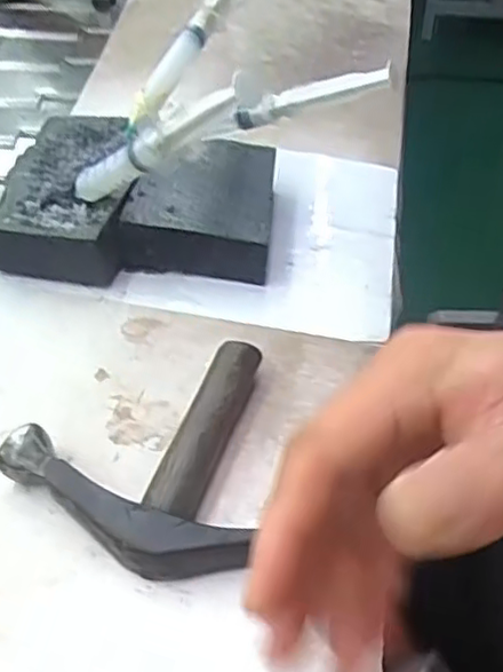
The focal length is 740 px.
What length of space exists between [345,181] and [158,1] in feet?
1.023

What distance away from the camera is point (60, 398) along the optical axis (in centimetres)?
39.1

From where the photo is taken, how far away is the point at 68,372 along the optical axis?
405mm

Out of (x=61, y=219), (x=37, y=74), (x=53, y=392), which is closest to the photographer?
(x=53, y=392)

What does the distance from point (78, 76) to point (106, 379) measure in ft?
1.477

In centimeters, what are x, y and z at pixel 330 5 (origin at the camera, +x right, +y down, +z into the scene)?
(7.0, -28.5, 69.9)

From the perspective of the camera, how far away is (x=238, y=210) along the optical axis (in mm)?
458

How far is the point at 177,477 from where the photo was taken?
1.085 ft

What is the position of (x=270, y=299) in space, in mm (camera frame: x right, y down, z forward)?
(11, -20, 445)

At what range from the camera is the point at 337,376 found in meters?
0.396

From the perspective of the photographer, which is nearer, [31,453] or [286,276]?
[31,453]

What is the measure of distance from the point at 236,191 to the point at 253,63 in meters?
0.204

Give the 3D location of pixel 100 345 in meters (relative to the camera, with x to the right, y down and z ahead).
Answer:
(-0.085, 0.007, 0.420)

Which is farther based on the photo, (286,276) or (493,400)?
(286,276)

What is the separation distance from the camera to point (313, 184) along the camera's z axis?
52.1 cm

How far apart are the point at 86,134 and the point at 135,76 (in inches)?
6.70

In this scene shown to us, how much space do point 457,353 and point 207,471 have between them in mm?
163

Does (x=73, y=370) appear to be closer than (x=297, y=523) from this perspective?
No

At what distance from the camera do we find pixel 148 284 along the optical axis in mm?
452

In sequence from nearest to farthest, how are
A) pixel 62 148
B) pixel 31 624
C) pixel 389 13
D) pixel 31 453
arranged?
pixel 31 624
pixel 31 453
pixel 62 148
pixel 389 13

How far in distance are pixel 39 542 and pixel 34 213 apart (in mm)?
205

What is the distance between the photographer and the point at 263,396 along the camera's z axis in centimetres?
39.1

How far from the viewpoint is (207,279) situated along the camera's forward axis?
0.452 metres
